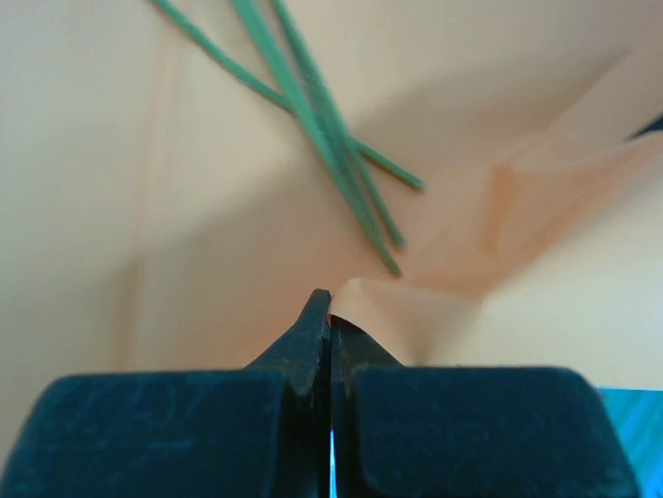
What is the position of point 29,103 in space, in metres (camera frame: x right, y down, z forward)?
(-0.119, -0.059, 0.161)

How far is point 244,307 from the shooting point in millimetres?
185

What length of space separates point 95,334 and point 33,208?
2.16 inches

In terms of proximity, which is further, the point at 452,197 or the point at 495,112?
the point at 495,112

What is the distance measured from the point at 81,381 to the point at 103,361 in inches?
5.77

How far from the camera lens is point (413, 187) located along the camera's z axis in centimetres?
23.5

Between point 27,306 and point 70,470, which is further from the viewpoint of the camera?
point 27,306

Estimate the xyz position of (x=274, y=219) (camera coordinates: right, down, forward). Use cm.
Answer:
(-2.6, -1.5, 19.7)

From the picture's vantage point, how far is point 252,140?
0.650 ft

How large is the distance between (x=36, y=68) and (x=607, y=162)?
0.247m

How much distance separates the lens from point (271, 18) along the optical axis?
21.2 cm

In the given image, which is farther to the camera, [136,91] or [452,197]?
[452,197]

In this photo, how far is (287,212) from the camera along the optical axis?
0.200 meters

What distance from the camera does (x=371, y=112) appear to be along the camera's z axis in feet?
0.755

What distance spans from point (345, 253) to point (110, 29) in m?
0.148

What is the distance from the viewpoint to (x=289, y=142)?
206mm

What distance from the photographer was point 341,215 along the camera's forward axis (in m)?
0.213

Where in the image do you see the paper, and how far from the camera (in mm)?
(207, 208), 184 mm
